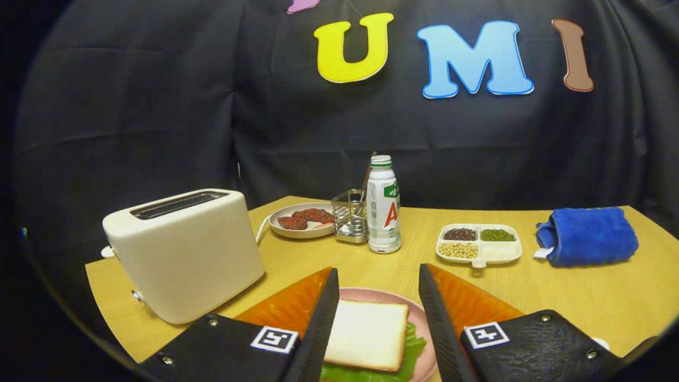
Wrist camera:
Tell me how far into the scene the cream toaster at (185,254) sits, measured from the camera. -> Maybe 26.7 centimetres.
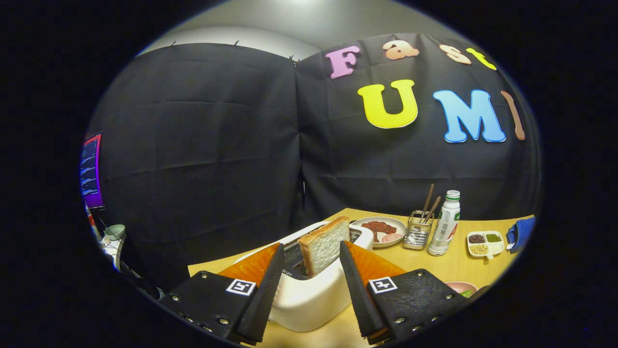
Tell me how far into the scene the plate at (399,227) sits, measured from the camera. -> Maybe 48.7 centimetres.
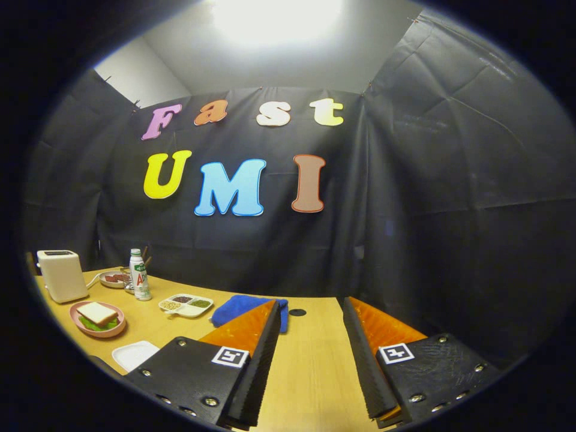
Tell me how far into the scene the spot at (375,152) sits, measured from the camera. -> Maybe 84.2 centimetres.
